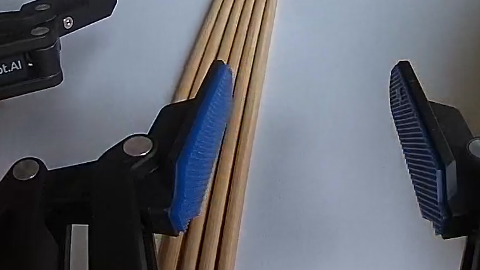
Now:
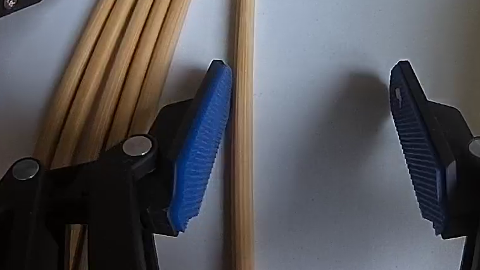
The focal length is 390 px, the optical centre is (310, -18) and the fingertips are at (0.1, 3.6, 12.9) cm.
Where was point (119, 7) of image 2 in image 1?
[184, 92]
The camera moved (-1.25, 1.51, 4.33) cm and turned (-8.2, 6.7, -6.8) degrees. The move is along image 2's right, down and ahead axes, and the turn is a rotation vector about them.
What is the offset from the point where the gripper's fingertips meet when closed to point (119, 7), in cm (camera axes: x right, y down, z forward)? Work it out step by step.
Same point in image 1: (184, 92)
Lens distortion: too large to triangulate
Estimated depth ≈ 13.7 cm
Right of the camera ≈ -7.4 cm
Down from the camera ≈ 1.0 cm
From the fingertips = (right, down, depth) − fingertips = (-7.4, 1.0, 13.7) − (0.1, 3.6, 12.9) = (-7.5, -2.6, 0.8) cm
Is that point where the fingertips would close? no
